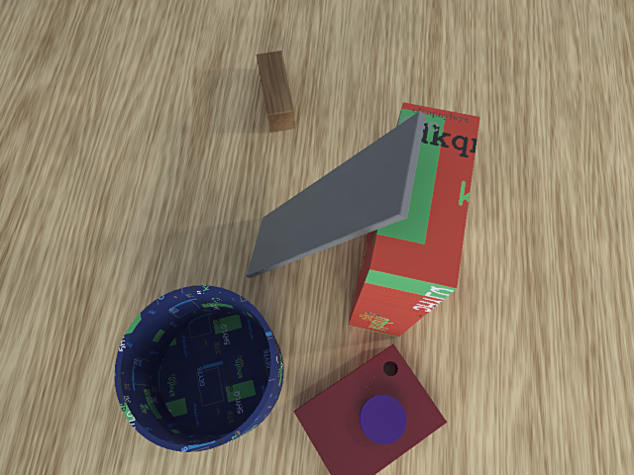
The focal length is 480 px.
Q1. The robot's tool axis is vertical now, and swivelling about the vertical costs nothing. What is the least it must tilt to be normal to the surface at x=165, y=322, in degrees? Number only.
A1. 90

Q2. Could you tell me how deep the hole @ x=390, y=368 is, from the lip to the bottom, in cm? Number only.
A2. 1.3

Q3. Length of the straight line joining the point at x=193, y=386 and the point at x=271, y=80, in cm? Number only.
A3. 28.5

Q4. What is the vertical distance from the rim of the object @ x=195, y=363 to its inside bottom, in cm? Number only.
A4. 8.2

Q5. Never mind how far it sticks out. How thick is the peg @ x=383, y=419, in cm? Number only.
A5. 3.6

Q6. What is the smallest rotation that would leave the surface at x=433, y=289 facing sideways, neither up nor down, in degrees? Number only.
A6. 0

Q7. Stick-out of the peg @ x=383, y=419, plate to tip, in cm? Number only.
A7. 0.6

